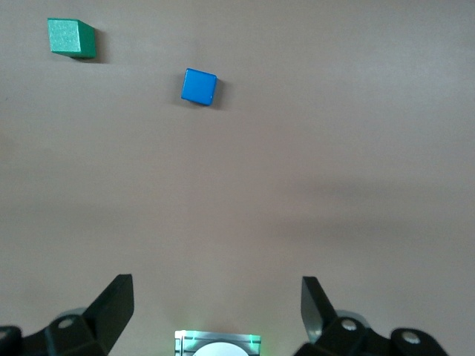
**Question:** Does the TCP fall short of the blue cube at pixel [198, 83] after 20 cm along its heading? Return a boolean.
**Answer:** True

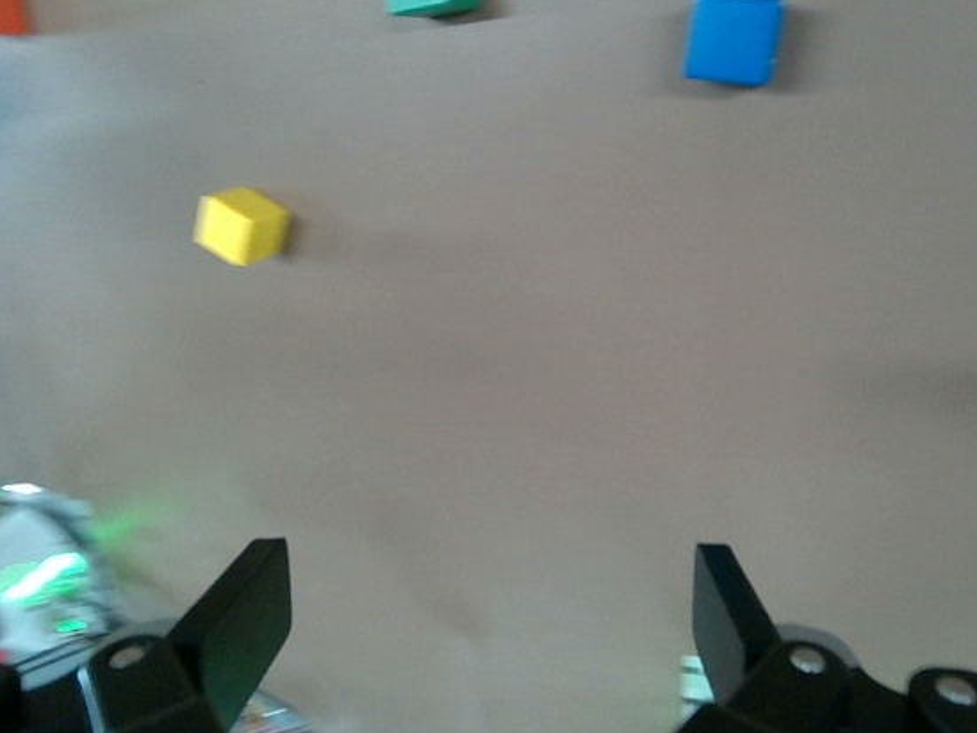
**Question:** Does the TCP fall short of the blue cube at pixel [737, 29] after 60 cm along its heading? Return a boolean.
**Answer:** False

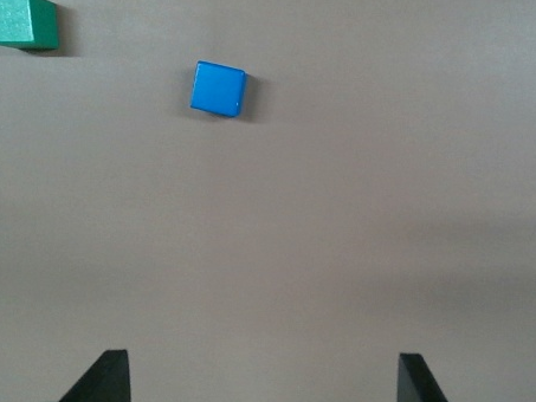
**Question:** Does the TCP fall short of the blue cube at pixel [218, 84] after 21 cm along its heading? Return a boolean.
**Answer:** True

